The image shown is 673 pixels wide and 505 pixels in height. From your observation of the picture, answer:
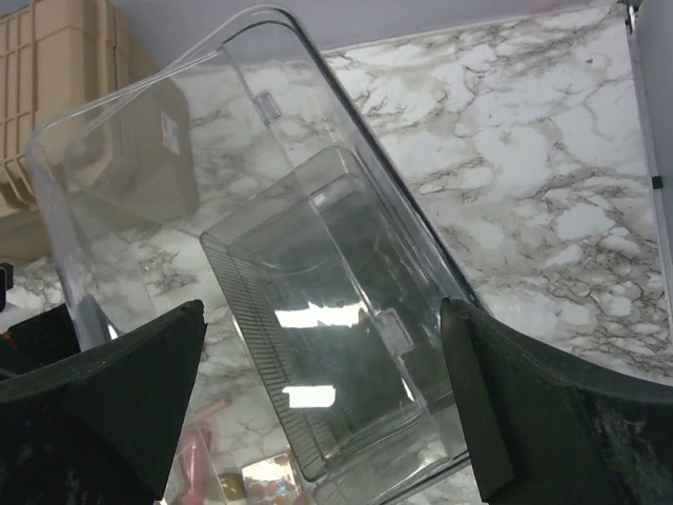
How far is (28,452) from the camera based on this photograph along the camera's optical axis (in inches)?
2.55

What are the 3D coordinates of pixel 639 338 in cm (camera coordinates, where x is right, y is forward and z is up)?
(30.9, 42.0, -8.5)

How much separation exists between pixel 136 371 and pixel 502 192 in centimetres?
46.9

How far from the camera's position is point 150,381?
0.349 ft

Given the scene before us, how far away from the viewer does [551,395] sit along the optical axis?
0.073m

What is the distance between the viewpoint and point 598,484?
0.065 m

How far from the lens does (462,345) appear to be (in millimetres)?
126

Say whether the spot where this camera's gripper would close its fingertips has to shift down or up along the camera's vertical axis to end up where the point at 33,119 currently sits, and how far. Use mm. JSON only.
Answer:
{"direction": "up", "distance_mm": 157}

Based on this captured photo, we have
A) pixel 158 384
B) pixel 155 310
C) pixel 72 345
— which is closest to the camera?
pixel 158 384

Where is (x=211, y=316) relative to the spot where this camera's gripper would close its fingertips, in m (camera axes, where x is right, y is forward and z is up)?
(-0.167, 0.408, -0.062)

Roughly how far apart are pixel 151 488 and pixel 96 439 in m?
0.033

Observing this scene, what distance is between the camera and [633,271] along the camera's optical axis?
1.421 feet

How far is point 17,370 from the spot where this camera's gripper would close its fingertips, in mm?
268

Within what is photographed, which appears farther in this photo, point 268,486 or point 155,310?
point 155,310

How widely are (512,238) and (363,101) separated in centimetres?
26.8

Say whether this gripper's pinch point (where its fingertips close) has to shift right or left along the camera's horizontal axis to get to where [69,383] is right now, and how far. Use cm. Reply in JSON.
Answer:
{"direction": "left", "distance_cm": 4.5}

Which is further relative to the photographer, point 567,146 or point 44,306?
point 44,306

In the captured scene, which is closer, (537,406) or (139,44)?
(537,406)

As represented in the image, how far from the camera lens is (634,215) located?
44.4 centimetres

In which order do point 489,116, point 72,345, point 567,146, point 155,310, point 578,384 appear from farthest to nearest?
point 155,310, point 489,116, point 567,146, point 72,345, point 578,384

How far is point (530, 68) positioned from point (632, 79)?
0.368 feet

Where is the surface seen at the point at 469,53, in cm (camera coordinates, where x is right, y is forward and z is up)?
(17.0, 53.4, 26.4)

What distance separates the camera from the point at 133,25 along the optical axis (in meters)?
0.564

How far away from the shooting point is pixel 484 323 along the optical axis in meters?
0.113

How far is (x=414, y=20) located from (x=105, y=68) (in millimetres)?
385

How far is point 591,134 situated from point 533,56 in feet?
0.409

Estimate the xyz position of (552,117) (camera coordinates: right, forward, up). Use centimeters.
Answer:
(25.5, 48.9, 16.5)
